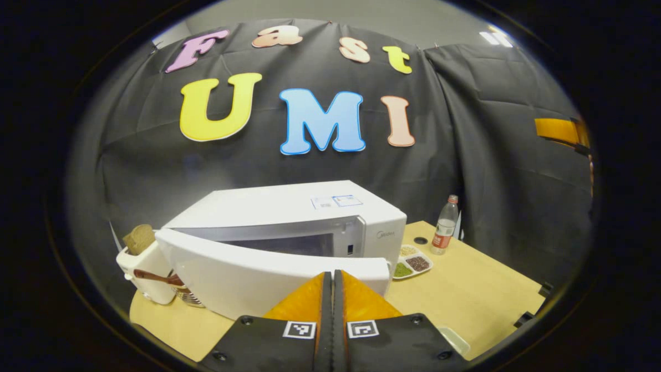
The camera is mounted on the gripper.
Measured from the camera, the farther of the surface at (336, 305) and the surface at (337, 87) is the surface at (337, 87).
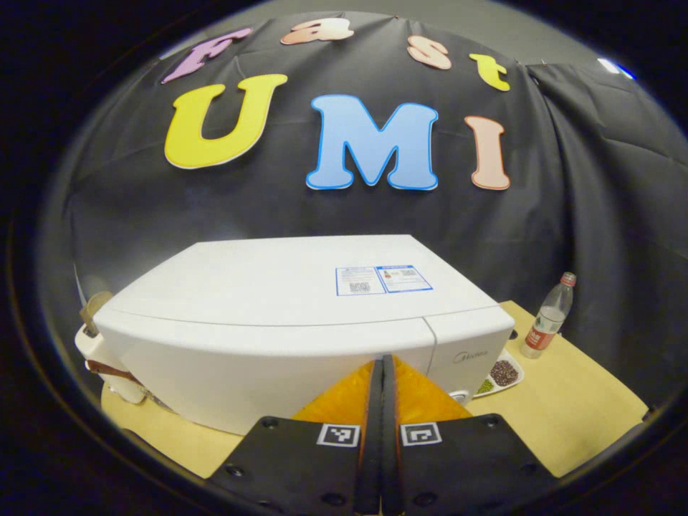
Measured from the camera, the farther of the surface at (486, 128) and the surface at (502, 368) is the surface at (486, 128).
